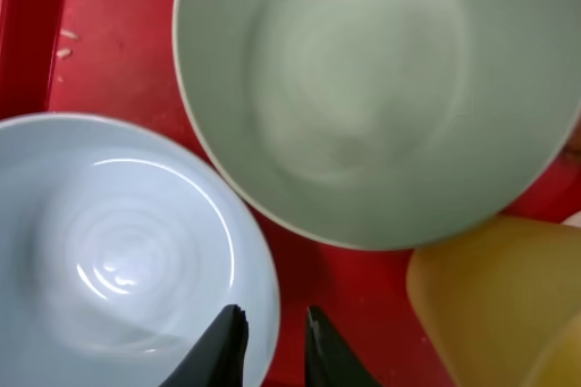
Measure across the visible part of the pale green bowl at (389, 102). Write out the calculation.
True size ≈ 11.3 cm
Edges: (191, 119), (577, 119)
Size in the image = 577 - 191 = 386 px
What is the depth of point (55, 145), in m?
0.122
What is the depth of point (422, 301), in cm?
14.5
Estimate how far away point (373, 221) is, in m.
0.129
